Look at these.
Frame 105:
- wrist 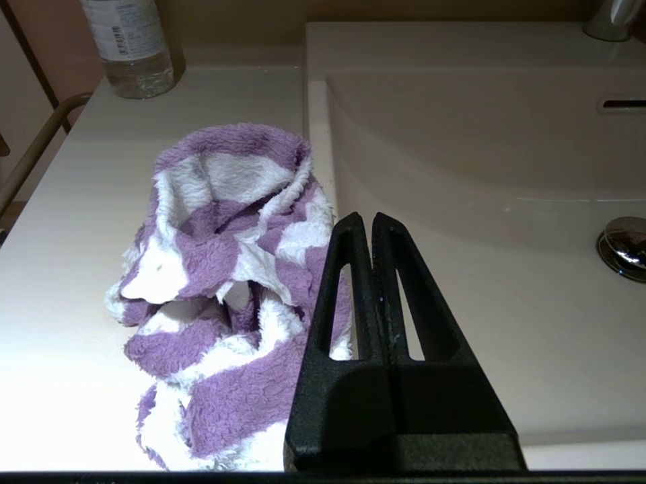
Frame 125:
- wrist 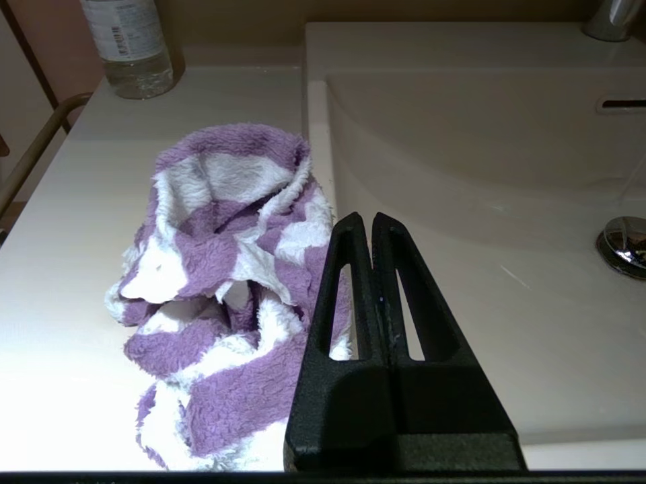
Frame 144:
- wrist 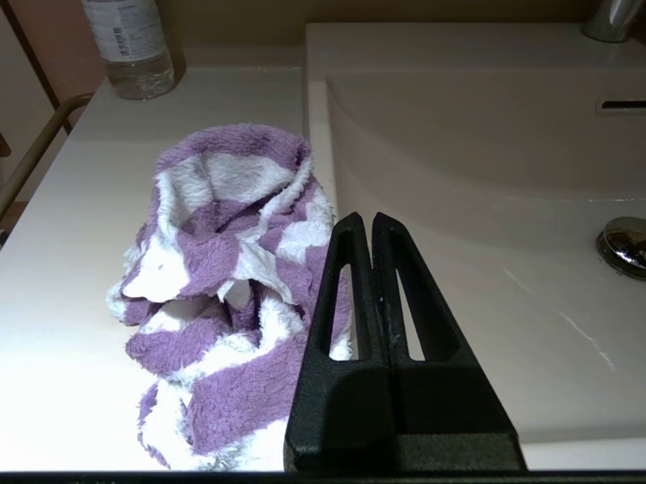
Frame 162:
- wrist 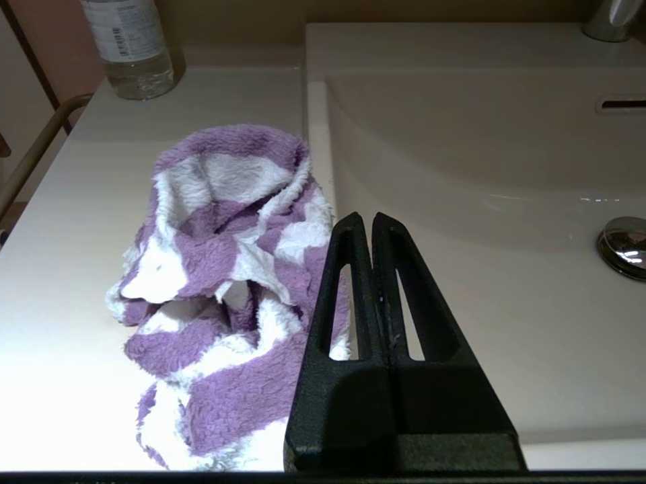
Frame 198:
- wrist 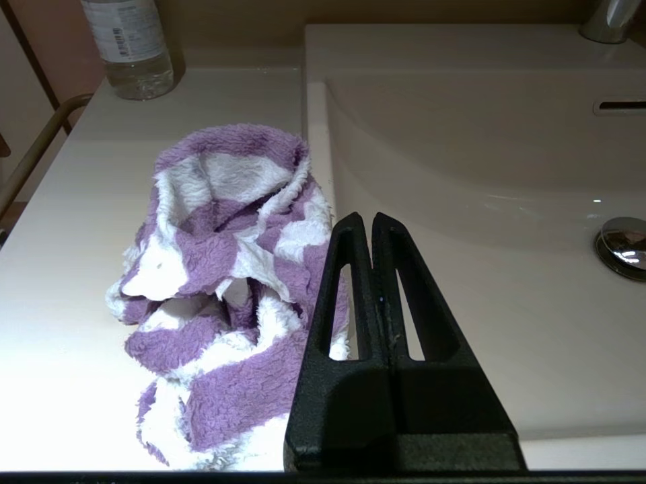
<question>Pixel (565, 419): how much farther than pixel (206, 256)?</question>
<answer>3.4 inches</answer>
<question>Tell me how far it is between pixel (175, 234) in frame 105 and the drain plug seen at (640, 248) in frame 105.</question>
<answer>14.7 inches</answer>
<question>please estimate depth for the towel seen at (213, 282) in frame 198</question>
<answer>6.8 inches</answer>
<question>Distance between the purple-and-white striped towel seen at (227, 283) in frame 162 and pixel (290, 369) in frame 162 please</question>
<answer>1.6 inches</answer>
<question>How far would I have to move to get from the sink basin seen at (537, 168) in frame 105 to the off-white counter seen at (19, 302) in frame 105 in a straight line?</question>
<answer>17.9 inches</answer>
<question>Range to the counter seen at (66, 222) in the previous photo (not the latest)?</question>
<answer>13.6 inches</answer>
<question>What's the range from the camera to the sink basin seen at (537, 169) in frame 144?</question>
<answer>17.2 inches</answer>
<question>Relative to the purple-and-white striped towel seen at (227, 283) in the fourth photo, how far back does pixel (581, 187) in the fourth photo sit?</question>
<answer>10.1 inches</answer>
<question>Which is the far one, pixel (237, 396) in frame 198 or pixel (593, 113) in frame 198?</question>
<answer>pixel (593, 113) in frame 198</answer>
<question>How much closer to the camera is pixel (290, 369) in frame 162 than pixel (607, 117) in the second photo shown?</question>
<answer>10.3 inches</answer>
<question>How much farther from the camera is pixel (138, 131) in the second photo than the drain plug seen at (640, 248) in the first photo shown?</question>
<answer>3.2 inches</answer>
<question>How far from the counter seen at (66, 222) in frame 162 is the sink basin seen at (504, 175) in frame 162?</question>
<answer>15.7 inches</answer>
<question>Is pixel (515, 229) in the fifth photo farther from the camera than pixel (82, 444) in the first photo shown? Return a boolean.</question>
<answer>true</answer>
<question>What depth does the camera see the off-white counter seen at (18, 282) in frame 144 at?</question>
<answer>11.7 inches</answer>
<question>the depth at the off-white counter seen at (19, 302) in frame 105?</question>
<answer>11.2 inches</answer>
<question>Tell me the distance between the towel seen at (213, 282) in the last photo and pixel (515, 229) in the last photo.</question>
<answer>12.4 inches</answer>
